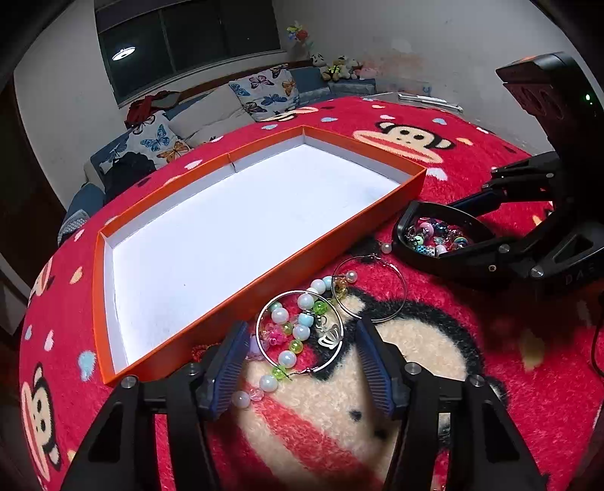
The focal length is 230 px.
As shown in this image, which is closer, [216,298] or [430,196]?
[216,298]

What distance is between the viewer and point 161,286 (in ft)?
0.537

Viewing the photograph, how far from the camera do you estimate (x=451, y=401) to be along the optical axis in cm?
6.0

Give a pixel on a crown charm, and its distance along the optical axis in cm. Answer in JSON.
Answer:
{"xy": [327, 336], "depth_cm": 12.6}

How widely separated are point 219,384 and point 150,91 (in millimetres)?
2564

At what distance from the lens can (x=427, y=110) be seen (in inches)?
15.62

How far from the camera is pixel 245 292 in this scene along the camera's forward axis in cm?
11.9

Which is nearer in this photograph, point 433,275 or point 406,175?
point 433,275

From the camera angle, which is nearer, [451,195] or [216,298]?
[216,298]

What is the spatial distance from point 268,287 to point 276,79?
2.099 metres

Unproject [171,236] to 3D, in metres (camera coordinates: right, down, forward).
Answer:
(-0.130, -0.026, 0.203)

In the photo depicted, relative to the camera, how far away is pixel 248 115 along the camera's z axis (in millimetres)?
1506

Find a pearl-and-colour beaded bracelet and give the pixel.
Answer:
(301, 331)

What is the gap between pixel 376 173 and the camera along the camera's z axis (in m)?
0.233

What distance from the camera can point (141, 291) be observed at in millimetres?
162

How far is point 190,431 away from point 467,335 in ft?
0.483

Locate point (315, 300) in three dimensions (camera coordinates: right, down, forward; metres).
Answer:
(0.008, 0.022, 0.139)

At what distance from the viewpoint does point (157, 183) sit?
0.311 metres

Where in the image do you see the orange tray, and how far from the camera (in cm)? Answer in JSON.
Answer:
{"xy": [264, 286], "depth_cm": 12.7}
